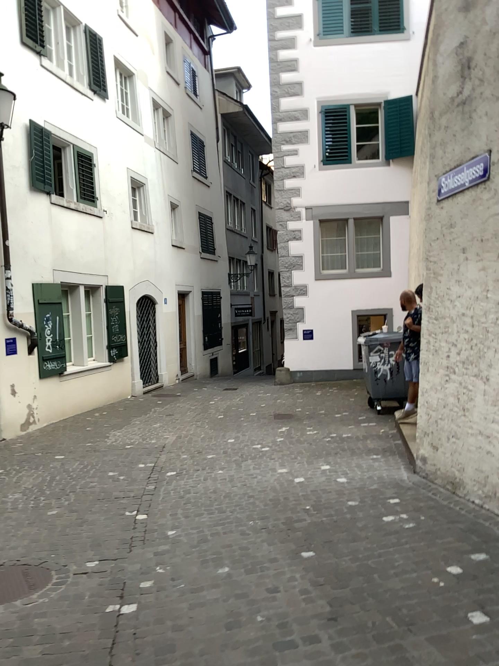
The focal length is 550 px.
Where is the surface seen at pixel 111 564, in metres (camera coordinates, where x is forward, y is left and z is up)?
(3.75, 0.93, -1.62)

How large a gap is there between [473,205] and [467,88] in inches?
38.7

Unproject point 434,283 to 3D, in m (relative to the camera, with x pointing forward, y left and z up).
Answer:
(4.85, -1.63, 0.37)

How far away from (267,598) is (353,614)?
500mm

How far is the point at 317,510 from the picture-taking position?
4637mm

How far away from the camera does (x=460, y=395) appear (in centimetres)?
452

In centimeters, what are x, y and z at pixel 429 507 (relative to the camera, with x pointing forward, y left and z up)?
(448, -146, -147)

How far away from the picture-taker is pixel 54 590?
3344 mm

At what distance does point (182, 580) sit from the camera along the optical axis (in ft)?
11.2

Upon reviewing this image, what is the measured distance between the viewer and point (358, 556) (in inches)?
141

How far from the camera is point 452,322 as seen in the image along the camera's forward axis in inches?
183

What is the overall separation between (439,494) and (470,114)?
10.5 feet

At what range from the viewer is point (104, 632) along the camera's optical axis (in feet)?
9.34

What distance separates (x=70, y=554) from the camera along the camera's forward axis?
3959 millimetres

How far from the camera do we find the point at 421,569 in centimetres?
331
